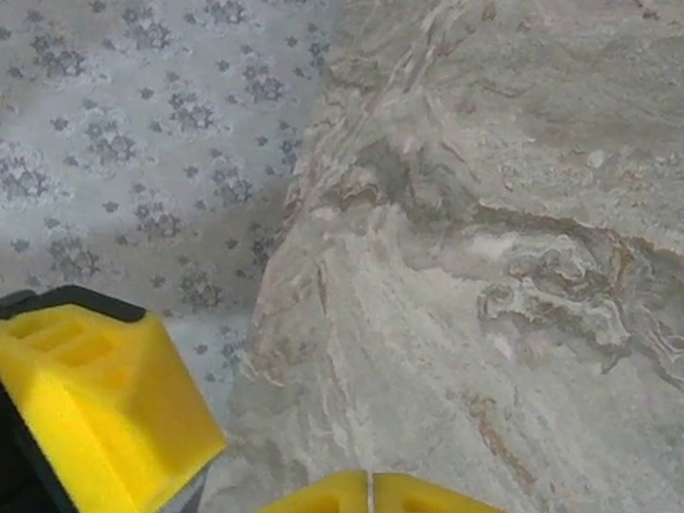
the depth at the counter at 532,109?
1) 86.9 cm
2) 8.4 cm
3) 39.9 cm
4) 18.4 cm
3)

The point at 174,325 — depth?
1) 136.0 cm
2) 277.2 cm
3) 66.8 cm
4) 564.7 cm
3)

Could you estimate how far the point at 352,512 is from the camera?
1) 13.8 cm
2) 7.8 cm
2)

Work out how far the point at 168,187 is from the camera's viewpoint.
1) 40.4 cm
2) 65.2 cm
2)

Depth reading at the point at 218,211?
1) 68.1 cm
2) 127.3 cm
1)

